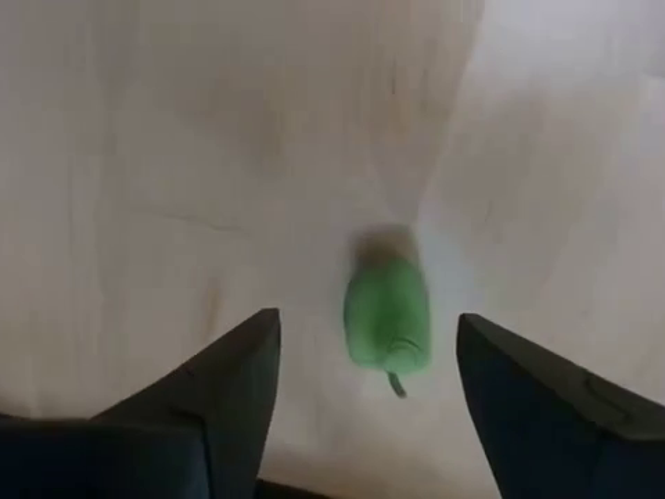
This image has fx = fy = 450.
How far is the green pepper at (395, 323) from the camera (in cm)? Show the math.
Actual size: about 2.7 cm
Edges: (344, 326), (429, 322)
Size in the image = sqrt((429 - 344)^2 + (326 - 322)^2) = 85 px
Distance = focal length * actual size / size in the image = 450 * 2.7 / 85 = 14.3 cm
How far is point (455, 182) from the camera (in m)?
0.132
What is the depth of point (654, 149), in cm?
12.1
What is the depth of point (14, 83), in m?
0.134
